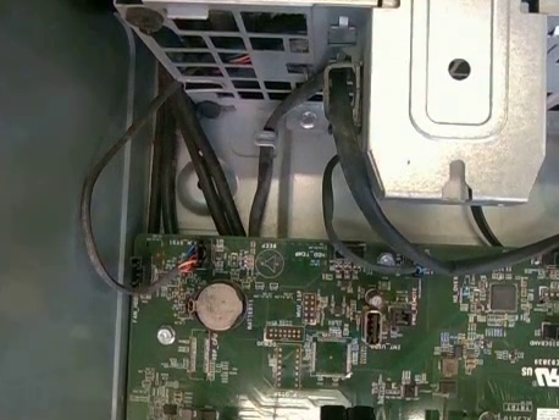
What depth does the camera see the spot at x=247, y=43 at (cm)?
16.6cm.
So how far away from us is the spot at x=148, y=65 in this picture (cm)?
22.2cm or so.
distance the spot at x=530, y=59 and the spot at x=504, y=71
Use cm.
About 0.8cm apart.
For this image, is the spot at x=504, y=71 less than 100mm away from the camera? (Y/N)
N
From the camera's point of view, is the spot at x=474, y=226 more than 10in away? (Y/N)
N
